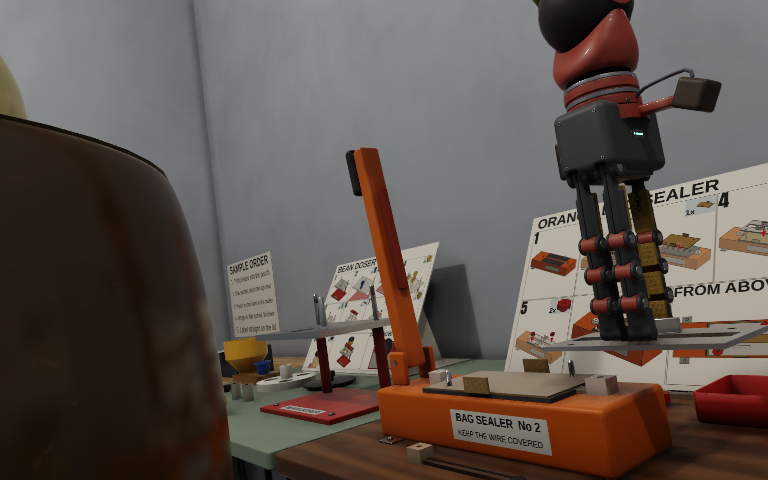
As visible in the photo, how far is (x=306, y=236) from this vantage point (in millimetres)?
1776

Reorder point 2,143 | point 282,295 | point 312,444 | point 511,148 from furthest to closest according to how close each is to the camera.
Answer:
1. point 282,295
2. point 511,148
3. point 312,444
4. point 2,143

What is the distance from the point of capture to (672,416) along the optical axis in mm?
576

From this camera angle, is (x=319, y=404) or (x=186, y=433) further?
(x=319, y=404)

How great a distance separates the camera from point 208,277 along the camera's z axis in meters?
2.316

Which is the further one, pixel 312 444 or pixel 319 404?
pixel 319 404

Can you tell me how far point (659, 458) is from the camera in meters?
0.463

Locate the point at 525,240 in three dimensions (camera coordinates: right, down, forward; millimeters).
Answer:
(280, 1, 1088)

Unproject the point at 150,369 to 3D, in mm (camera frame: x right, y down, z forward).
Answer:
(-99, 55, 233)

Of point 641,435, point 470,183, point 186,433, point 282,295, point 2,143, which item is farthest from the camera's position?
point 282,295

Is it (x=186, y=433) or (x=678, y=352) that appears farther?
(x=678, y=352)

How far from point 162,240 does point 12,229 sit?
3.04 inches

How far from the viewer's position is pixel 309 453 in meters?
0.633

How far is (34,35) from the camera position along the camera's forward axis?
207.1cm

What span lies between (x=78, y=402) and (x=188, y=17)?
2601 millimetres

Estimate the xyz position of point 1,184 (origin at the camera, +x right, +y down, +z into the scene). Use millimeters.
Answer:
(-136, -20, 196)

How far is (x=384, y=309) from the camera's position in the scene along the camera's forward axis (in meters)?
1.246

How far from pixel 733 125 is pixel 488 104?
471 millimetres

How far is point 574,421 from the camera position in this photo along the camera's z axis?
45.0cm

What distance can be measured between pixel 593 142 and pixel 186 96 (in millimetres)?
2257

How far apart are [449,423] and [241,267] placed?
175.2 centimetres

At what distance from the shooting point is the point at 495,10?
1117 millimetres

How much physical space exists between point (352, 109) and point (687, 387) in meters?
1.127
